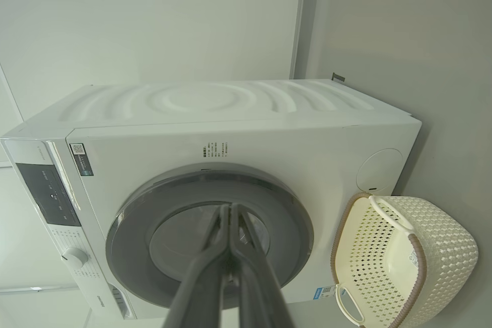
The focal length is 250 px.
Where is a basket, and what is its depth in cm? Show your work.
Location: (404, 250)
Edges: (346, 316), (436, 206)
Apparent size = √((436 − 346)² + (316 − 206)²) = 142 px
Real size ≈ 30.2 cm
Depth = focal length × real size ÷ apparent size = 250 × 30.2 ÷ 142 = 53.2 cm
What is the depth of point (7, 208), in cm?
109.8
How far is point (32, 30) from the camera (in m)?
0.79
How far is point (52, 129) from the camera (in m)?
0.41
